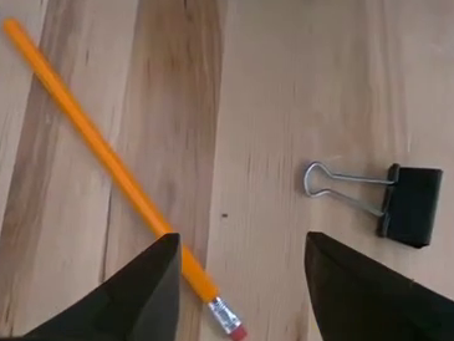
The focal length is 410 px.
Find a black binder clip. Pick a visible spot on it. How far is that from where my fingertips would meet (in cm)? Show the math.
Where the fingertips would meet: pixel (248, 247), depth ≈ 10.9 cm
Black binder clip: pixel (406, 215), depth ≈ 16.7 cm
Ahead = object depth - fingertip depth = 16.7 - 10.9 = 5.8 cm
Right of the fingertips ≈ 7.1 cm
Down from the fingertips ≈ -0.3 cm
Total distance = sqrt(ahead^2 + right^2 + down^2) = sqrt(5.8^2 + 7.1^2 + (-0.3)^2) = 9.2 cm
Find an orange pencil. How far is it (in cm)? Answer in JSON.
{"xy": [195, 275], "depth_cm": 16.3}
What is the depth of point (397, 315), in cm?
6.3
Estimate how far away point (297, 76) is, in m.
0.189
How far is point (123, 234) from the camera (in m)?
0.169
